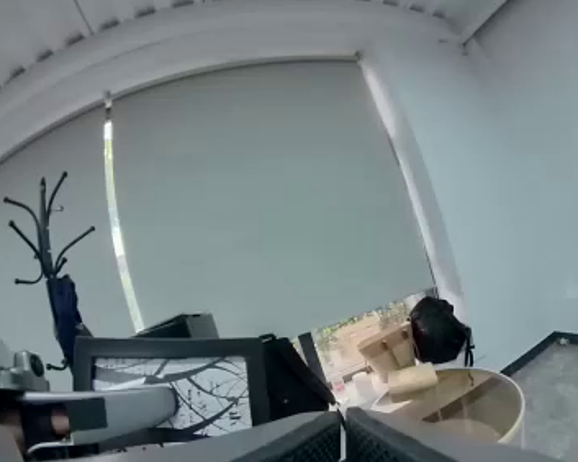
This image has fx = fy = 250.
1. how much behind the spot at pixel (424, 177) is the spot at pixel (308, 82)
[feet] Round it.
1
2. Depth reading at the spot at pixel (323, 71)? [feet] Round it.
6
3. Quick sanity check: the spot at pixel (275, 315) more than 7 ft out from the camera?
No
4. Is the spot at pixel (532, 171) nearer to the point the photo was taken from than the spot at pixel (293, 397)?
No
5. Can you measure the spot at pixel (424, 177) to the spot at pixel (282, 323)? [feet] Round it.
4
